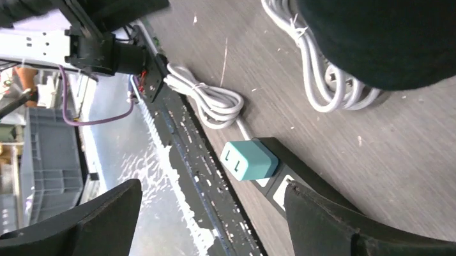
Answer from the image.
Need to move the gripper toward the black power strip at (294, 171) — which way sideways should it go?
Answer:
Right.
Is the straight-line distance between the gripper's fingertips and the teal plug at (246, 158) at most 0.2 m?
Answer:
Yes.
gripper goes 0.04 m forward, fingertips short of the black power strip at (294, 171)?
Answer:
Yes.
